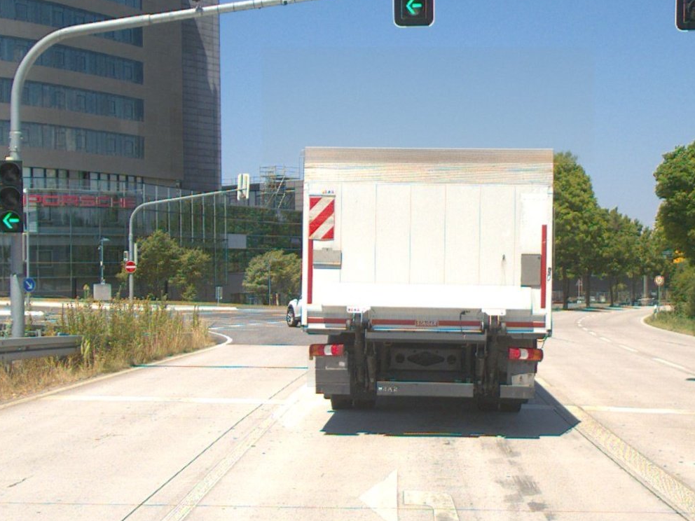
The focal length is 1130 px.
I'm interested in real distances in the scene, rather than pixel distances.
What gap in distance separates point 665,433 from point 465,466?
133 inches

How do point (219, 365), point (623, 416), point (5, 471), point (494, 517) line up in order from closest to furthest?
point (494, 517) → point (5, 471) → point (623, 416) → point (219, 365)

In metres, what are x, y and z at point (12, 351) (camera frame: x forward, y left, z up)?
(16.55, 4.83, -1.26)

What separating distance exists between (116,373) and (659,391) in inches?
356

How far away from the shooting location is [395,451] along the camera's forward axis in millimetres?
10563

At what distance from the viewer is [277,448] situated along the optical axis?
10674mm

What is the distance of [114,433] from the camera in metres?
11.7

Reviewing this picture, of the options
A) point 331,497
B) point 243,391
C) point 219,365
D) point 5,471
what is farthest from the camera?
point 219,365

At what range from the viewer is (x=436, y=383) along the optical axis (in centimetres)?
1170

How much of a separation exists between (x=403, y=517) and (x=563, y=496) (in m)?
1.46

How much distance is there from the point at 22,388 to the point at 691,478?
10.2m

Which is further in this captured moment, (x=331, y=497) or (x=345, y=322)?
(x=345, y=322)

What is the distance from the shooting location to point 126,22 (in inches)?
724

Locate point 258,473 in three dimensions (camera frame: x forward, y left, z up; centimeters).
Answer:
(930, 72, -167)

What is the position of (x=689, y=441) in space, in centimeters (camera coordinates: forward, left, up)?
(1151, -352, -178)

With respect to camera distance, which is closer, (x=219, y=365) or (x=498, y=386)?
(x=498, y=386)

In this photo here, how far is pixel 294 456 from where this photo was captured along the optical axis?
1024 cm

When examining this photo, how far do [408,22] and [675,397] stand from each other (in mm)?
6886

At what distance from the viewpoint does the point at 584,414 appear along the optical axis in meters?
13.7

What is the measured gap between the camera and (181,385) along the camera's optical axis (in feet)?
56.8

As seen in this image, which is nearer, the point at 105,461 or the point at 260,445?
the point at 105,461

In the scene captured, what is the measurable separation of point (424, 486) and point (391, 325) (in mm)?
2638

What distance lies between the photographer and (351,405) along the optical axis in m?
13.8
